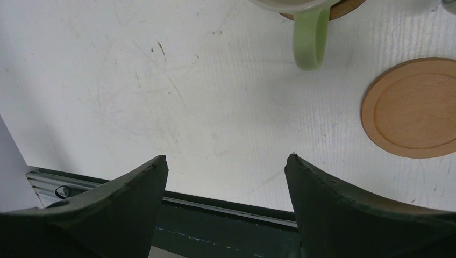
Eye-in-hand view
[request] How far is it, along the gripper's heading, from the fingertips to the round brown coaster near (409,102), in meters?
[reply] It's 0.068 meters.
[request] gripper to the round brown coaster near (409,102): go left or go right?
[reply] Easy: right.
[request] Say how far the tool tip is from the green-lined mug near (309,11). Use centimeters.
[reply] About 9.8 centimeters.
